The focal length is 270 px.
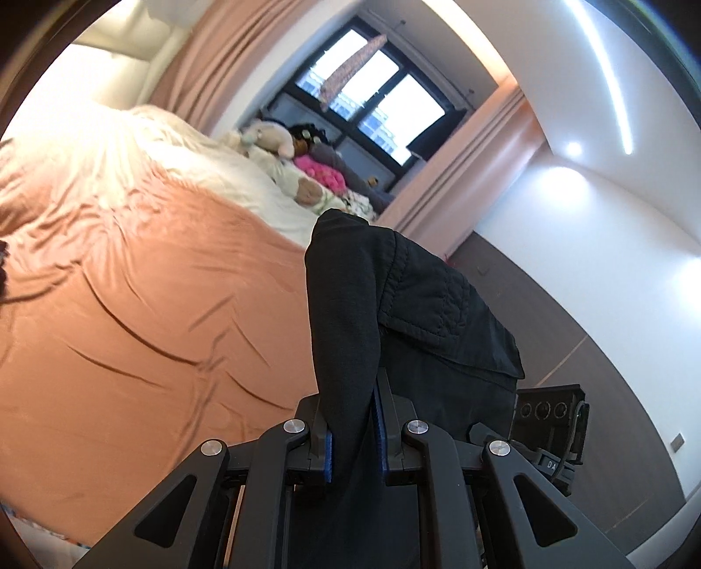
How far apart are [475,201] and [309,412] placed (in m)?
2.112

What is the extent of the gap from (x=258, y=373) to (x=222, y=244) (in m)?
0.418

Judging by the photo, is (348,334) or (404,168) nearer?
(348,334)

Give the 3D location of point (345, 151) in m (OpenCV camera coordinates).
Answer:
(-0.033, -1.376, 2.177)

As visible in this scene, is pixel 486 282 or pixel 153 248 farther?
pixel 486 282

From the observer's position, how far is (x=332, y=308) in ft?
0.356

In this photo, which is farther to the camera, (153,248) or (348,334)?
(153,248)

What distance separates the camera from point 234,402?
1.357ft

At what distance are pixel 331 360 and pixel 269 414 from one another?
16.26 inches

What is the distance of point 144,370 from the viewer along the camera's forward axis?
31.9cm

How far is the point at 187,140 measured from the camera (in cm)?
87.0

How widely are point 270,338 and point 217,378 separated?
198mm

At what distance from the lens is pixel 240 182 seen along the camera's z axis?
977mm

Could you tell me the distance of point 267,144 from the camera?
4.476 ft

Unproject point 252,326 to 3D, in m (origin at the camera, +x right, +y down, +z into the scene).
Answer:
(-0.217, 0.052, 0.583)

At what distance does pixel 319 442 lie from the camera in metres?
0.075

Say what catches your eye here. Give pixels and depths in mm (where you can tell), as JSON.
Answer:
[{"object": "bed", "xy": [130, 298], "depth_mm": 387}, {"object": "black pants", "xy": [393, 314]}, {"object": "pink cushion", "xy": [319, 173], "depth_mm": 1672}, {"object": "quilted stitched panel", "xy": [430, 303], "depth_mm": 142}]

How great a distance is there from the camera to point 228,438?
0.347 m
